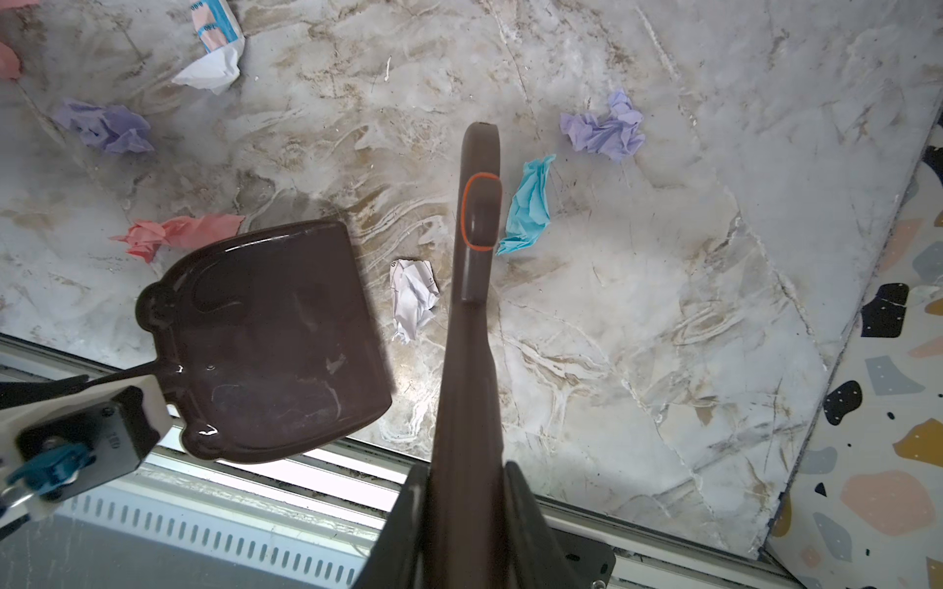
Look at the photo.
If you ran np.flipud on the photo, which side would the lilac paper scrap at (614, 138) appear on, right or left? Right
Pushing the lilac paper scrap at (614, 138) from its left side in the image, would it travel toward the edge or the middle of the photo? The edge
